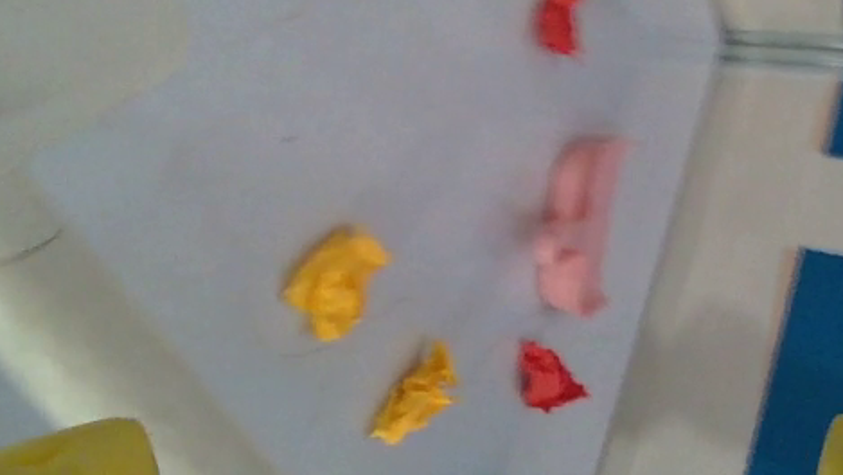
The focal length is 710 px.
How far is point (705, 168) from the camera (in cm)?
84.1
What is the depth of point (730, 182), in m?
0.83
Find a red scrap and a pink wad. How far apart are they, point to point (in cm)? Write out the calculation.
Red scrap: at (552, 387), depth ≈ 51.4 cm
Pink wad: at (585, 173), depth ≈ 50.6 cm
Difference in the image plane ≈ 15.7 cm
Depth difference = 51.4 - 50.6 = 0.8 cm
Total distance = sqrt(difference in the image plane^2 + depth difference^2) = sqrt(15.7^2 + 0.8^2) = 15.7 cm
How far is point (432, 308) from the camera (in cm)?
41.1
